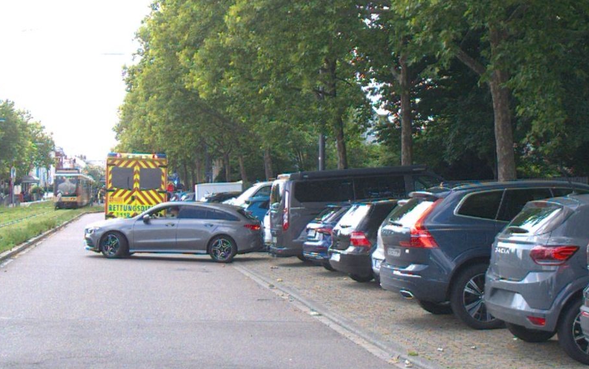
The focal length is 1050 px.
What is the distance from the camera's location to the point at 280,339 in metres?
11.9

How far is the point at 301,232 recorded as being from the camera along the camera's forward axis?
77.7 ft

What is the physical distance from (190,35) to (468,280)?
60.6 ft

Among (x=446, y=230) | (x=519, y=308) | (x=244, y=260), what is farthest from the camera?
(x=244, y=260)

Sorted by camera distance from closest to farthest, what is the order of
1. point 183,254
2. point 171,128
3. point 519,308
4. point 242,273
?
1. point 519,308
2. point 242,273
3. point 183,254
4. point 171,128

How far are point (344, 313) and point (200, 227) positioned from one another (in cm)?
1204

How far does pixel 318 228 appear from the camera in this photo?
21.0 meters

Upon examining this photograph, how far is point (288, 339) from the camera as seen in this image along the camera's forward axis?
11.8 metres

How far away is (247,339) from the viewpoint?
11.7 meters

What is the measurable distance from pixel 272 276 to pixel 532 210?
1050 cm

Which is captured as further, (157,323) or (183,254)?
(183,254)

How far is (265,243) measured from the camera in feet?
86.5

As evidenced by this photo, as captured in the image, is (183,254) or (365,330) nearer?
(365,330)

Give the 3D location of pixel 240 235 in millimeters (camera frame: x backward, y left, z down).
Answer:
(-26047, 1331, 1214)

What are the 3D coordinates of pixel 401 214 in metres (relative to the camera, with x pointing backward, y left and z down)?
(-12.52, -1.26, 0.34)

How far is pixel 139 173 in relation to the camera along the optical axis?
120 ft

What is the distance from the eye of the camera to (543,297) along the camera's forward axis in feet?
32.1

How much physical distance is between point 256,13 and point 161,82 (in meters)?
40.5

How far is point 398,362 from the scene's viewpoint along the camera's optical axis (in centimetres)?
1026

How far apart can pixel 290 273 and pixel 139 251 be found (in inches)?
230

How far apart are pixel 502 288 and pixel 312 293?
679 cm

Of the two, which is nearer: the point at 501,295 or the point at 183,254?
the point at 501,295

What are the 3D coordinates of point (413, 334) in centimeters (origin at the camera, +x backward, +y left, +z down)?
(-1205, -135, 164)
